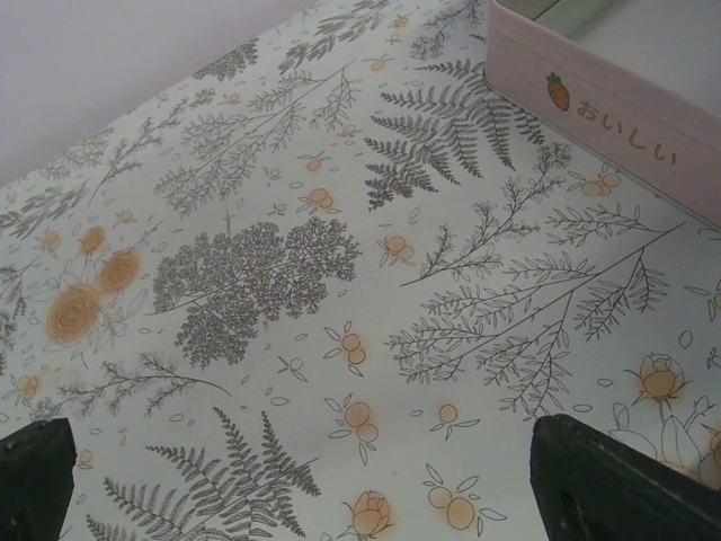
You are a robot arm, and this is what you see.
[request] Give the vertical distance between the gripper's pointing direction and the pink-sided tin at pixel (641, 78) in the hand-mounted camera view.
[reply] The pink-sided tin is 2.3 inches up.
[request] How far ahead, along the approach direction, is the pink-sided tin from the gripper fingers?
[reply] I'd say 6.0 inches.
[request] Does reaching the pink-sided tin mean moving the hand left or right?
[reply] Right.
